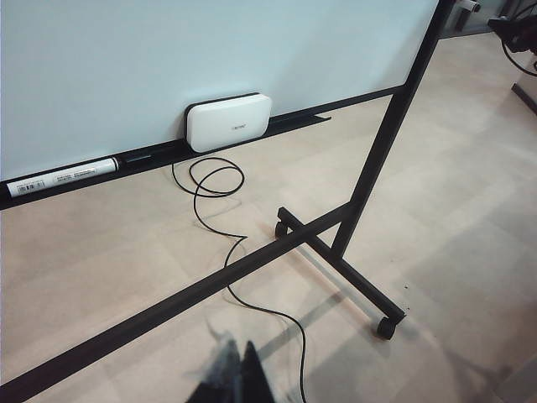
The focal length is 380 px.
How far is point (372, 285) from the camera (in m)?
1.151
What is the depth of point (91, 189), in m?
1.395
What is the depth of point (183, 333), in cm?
102.9
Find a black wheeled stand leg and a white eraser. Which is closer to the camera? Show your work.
Black wheeled stand leg: pixel (336, 261), depth ~ 119.4 cm
White eraser: pixel (228, 122), depth ~ 49.7 cm
Compare the depths: 49.7 < 119.4
Closer to the camera: white eraser
